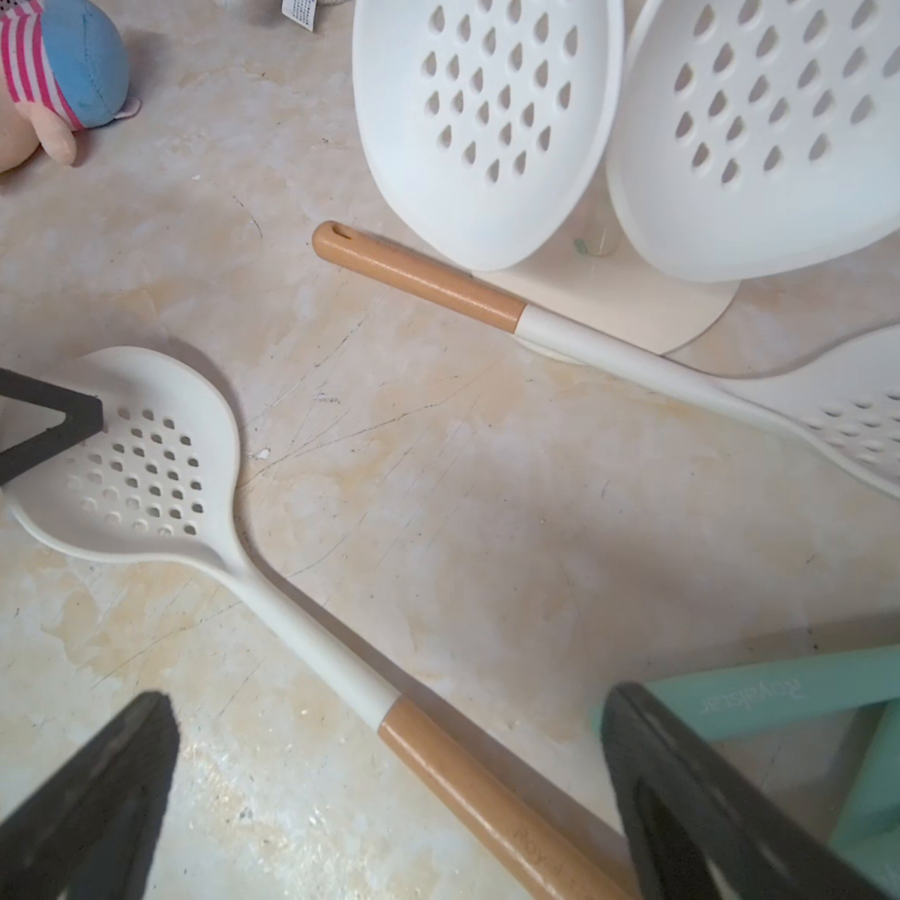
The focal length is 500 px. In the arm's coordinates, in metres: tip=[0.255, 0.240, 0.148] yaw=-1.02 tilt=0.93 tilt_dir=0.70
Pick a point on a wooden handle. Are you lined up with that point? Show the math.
Wooden handle: pixel (477, 796)
Going straight down, the gripper lands at: (451, 717)
Gap right in the image ~ 0.010 m
Gap up in the image ~ -0.025 m
Image right, in the arm's axes = (cos(yaw), sin(yaw)) = (cos(-1.02), sin(-1.02)) = (0.523, -0.852)
Image up, in the arm's axes = (-sin(yaw), cos(yaw)) = (0.852, 0.523)
Move = gap right * image right + gap up * image up = 0.010 * (0.523, -0.852) + (-0.025) * (0.852, 0.523) = (-0.016, -0.022) m
New position = tip + move = (0.255, 0.240) + (-0.016, -0.022) = (0.239, 0.218) m
Distance to move = sqrt((-0.016)**2 + (-0.022)**2) = 0.027 m
Lined up (within 0.02 m)? 0.027 >= 0.02, so no
